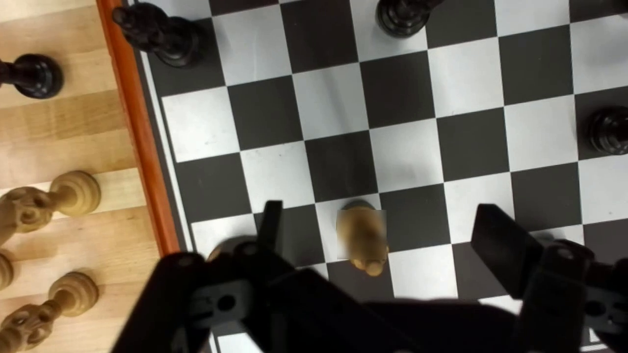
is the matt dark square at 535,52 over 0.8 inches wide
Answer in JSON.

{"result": true}

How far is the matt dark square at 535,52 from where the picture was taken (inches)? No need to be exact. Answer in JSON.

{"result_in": 8}

